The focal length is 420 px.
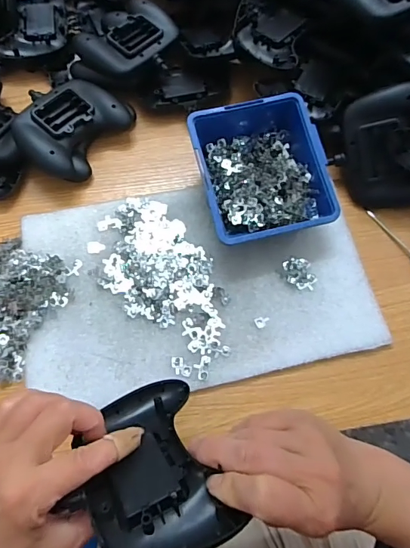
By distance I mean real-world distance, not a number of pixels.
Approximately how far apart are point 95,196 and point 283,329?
0.801 feet

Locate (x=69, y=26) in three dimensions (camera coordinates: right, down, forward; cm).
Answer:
(-17.4, -31.8, 51.6)

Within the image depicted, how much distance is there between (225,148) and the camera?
0.440 meters

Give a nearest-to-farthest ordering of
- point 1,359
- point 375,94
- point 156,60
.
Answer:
1. point 1,359
2. point 375,94
3. point 156,60

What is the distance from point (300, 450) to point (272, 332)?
162mm

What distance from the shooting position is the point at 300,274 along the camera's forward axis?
1.394ft

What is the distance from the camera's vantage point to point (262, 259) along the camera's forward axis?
1.428ft

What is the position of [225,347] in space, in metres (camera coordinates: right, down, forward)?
(0.018, 0.067, 0.402)

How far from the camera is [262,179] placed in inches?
16.84

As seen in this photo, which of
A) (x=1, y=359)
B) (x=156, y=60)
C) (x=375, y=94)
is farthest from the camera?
(x=156, y=60)

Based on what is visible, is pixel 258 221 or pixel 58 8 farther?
pixel 58 8

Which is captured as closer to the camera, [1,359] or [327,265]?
[1,359]

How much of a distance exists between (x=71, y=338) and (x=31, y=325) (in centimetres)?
4.0

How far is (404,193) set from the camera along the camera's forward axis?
452 mm

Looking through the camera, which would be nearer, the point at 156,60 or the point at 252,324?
the point at 252,324

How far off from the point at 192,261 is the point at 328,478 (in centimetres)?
23.9

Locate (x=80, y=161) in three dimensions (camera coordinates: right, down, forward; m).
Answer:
(-0.139, -0.127, 0.459)

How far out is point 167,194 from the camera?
45.7 centimetres

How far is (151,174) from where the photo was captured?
0.476 m

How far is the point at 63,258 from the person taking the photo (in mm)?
423

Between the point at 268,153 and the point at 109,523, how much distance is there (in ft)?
1.150

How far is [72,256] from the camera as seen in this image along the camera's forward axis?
0.426 metres

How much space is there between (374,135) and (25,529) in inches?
17.21
